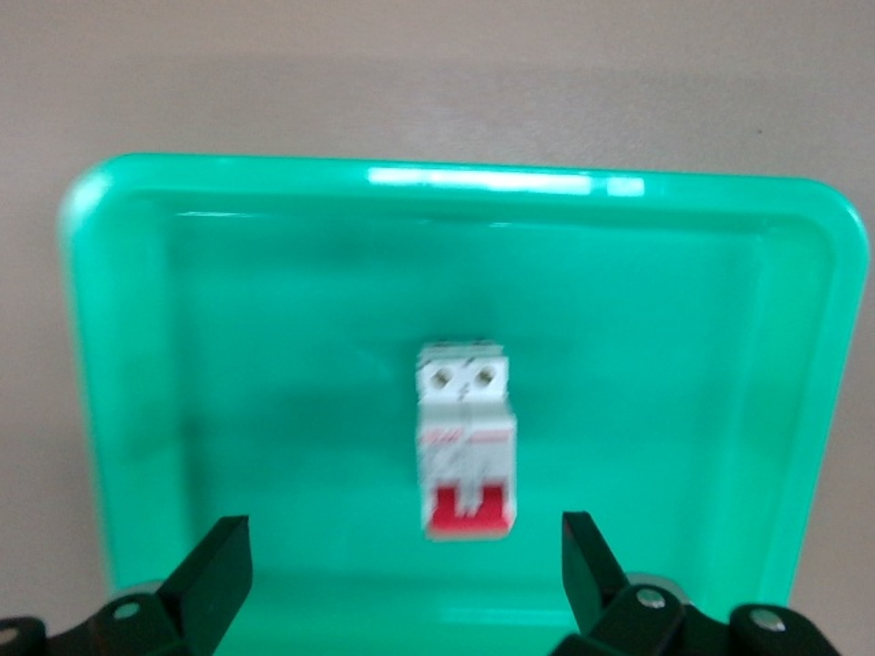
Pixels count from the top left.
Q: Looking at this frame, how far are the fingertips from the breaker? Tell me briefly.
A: The Euclidean distance from the gripper fingertips to the breaker is 4.4 centimeters.
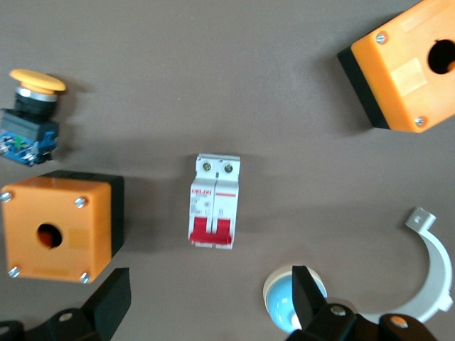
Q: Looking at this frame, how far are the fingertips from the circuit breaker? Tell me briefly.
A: The Euclidean distance from the gripper fingertips to the circuit breaker is 5.7 centimeters.
